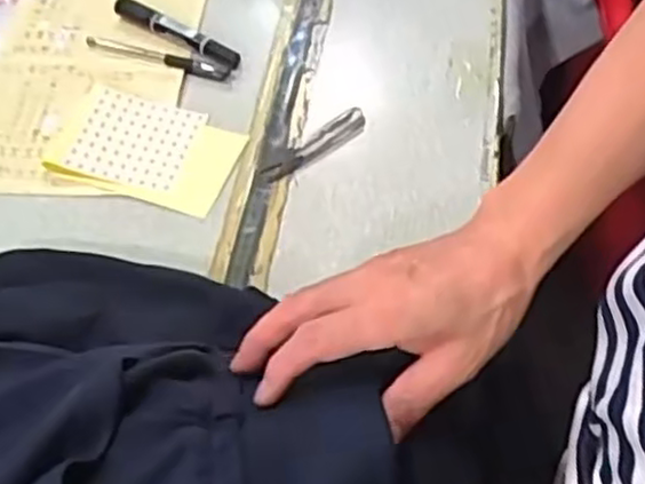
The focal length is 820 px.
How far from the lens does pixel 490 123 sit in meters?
0.682

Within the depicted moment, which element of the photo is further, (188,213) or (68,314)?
(188,213)

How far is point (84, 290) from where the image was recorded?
23.46 inches

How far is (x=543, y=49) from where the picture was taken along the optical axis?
98.7cm

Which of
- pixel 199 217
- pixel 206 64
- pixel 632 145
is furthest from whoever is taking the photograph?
pixel 206 64

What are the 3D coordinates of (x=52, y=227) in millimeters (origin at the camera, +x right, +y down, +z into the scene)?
(-216, -12, 665)

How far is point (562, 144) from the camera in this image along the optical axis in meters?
0.429

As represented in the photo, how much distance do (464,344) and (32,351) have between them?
0.233m

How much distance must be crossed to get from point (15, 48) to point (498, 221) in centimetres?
54.6

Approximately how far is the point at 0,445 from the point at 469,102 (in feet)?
1.542

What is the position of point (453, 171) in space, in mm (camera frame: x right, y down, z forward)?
(107, -58, 663)

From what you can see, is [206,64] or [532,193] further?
[206,64]

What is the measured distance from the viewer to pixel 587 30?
3.234 ft

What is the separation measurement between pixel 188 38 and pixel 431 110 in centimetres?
23.5

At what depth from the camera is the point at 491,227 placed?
42.7cm

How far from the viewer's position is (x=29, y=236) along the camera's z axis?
2.177 ft

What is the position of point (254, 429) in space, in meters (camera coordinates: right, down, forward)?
(-0.034, 0.093, 0.415)

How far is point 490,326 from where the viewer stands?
42.0 centimetres

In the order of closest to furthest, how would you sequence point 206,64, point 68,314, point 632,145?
1. point 632,145
2. point 68,314
3. point 206,64

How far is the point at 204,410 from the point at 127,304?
0.195 meters

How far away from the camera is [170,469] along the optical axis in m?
0.371

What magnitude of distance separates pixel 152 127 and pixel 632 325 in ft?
1.564
